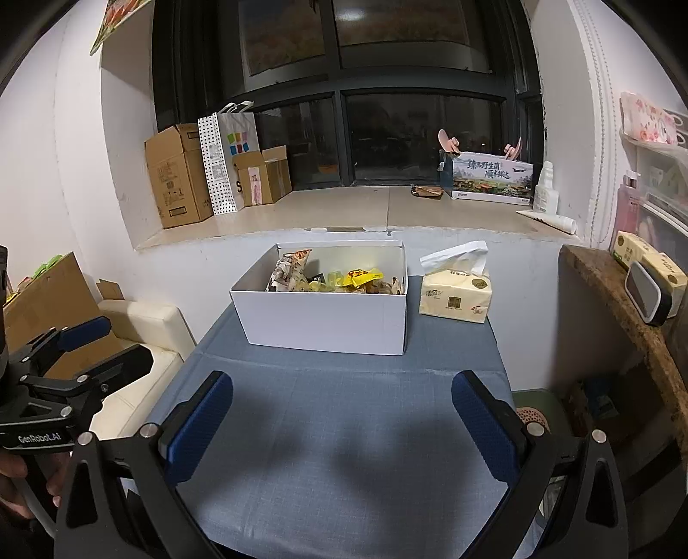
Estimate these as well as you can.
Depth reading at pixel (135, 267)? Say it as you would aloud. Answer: Eight hundred thirteen millimetres.
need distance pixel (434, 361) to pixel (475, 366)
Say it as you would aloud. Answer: Seventy-one millimetres.
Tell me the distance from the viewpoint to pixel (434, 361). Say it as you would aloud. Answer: Four hundred millimetres.
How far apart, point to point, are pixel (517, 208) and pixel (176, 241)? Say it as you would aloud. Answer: One thousand one hundred nine millimetres.
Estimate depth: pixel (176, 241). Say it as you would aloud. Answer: Seven hundred twenty-eight millimetres.
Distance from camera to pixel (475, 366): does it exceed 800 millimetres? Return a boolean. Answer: False
